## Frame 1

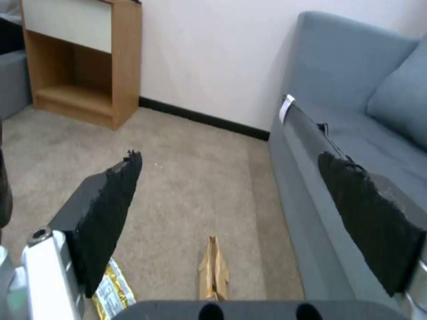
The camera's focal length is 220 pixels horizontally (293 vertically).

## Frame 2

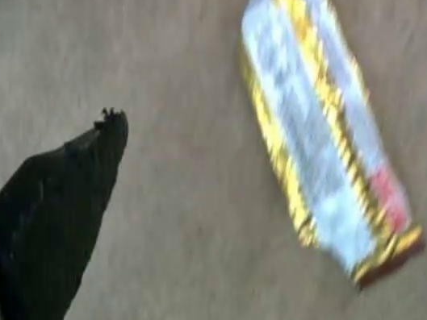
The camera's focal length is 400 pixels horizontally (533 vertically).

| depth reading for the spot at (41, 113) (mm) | 332 |
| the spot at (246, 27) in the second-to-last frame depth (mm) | 1159 |
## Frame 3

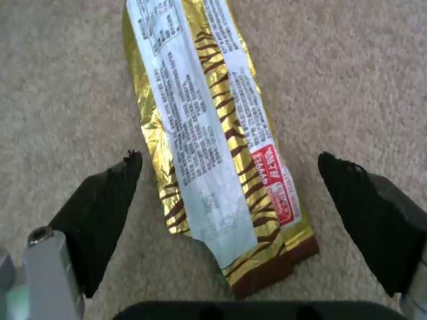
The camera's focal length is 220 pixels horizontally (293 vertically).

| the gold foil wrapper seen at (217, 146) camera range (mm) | 111 |
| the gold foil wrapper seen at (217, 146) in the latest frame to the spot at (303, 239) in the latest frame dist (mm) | 56 |
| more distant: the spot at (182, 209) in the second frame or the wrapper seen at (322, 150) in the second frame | spot at (182, 209) in the second frame |
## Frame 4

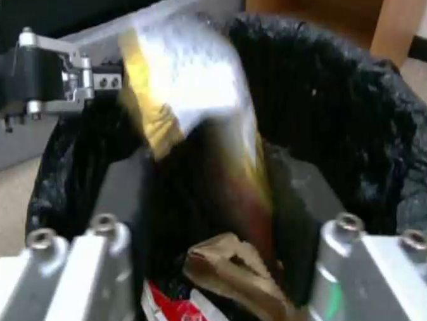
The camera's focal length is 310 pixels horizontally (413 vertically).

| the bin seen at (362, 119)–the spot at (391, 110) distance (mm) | 28 |
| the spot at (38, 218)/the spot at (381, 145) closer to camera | spot at (38, 218) |
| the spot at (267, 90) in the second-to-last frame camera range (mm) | 145 |
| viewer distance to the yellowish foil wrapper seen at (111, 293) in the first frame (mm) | 479 |
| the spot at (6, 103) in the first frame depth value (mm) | 911 |
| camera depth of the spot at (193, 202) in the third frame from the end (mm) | 293 |
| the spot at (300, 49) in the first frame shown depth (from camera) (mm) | 1061 |
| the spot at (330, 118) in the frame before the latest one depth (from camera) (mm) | 138 |
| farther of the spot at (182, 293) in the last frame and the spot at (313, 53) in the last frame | spot at (182, 293) in the last frame |
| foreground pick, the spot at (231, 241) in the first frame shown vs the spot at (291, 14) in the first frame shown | spot at (231, 241) in the first frame shown |
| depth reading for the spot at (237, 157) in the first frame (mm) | 1117 |
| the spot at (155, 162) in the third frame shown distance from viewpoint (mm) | 122 |
